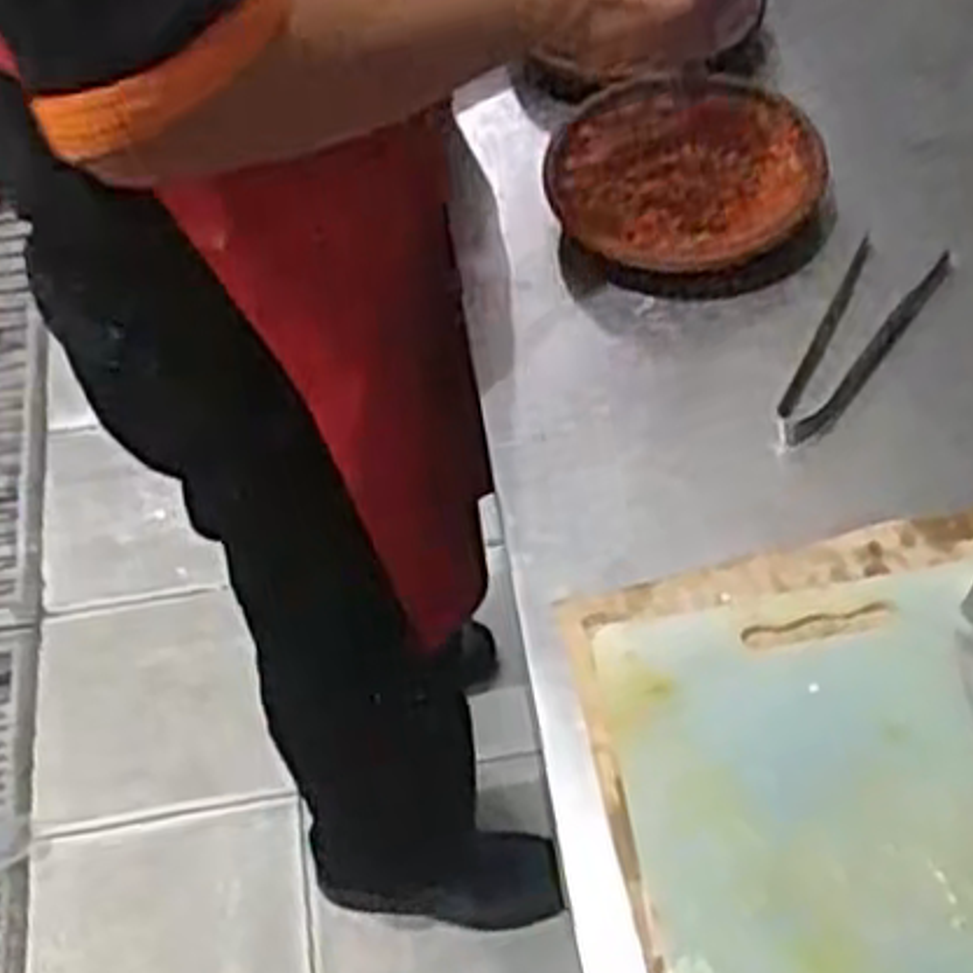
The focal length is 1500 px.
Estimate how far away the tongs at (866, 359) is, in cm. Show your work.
Endpoints: (952, 264), (784, 447)
Actual span: about 14.4 cm
Span in the image = sqrt((952 - 784)^2 + (447 - 264)^2) = 248 px
Depth = focal length * actual span / span in the image = 1500 * 14.4 / 248 = 87.1 cm
